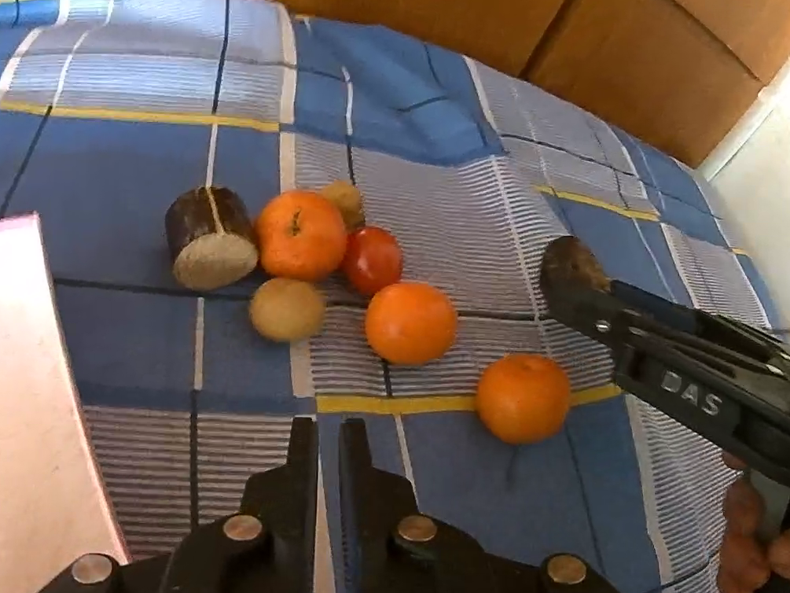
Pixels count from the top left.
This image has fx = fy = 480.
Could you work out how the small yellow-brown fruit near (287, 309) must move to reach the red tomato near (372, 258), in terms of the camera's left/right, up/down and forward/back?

Right by 34 millimeters, up by 21 millimeters and forward by 20 millimeters

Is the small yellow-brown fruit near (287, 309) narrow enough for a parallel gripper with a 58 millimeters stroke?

Yes

